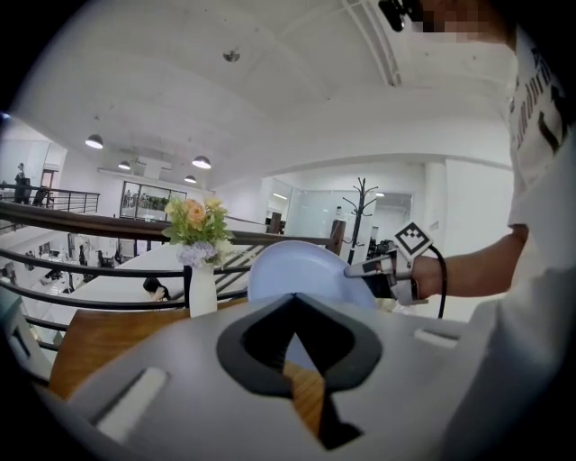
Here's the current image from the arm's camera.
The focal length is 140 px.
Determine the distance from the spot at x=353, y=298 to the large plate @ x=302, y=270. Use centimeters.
approx 13.5 cm
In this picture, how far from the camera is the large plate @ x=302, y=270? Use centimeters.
I'd say 27.8 cm.
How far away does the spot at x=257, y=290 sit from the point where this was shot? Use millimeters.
194 mm, roughly.
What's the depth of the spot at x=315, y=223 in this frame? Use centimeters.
About 408.9 cm.
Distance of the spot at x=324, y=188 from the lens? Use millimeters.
3937 mm, roughly.
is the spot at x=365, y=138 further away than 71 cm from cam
Yes
